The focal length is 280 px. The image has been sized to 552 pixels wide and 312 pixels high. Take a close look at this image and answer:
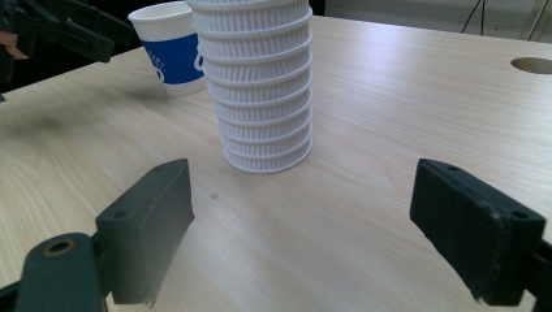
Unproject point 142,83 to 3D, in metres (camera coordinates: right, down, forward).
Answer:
(-0.178, -0.098, 0.378)

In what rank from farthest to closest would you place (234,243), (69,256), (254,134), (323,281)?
(254,134), (234,243), (323,281), (69,256)

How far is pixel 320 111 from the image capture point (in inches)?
11.17

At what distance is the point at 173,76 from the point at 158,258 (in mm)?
287

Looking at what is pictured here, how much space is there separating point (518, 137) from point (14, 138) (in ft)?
1.573

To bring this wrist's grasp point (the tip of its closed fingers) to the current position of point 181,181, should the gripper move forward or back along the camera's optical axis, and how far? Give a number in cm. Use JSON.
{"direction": "back", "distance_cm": 2.5}

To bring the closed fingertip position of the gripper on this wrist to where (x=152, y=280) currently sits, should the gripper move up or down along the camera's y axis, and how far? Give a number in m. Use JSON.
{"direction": "down", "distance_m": 0.022}

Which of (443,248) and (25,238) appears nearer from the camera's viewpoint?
(443,248)

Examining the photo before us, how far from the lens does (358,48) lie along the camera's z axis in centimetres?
40.7

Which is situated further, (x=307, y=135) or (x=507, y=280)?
(x=307, y=135)

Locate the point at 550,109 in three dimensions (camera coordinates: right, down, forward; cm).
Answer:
(24.8, -4.2, 25.3)

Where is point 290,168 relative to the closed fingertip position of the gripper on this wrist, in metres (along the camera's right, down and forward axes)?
(0.004, 0.001, 0.110)

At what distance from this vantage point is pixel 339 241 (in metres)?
0.170

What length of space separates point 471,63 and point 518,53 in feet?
0.218

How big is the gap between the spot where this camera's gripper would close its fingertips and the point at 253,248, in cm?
7.8

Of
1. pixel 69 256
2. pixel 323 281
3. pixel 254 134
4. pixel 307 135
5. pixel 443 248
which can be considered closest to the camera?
pixel 69 256

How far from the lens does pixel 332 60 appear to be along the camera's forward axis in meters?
0.382

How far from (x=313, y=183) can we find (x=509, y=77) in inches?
10.62

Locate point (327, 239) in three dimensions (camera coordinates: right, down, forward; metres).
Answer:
(0.032, 0.051, 0.172)

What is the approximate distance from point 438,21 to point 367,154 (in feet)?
4.926

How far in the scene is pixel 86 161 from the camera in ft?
0.831

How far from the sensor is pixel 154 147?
0.858ft

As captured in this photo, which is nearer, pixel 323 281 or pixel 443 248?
pixel 443 248

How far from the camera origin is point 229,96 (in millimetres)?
185

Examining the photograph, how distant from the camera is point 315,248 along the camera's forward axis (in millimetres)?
167

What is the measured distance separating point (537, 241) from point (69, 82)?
1.692ft

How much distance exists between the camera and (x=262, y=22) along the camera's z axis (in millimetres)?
155
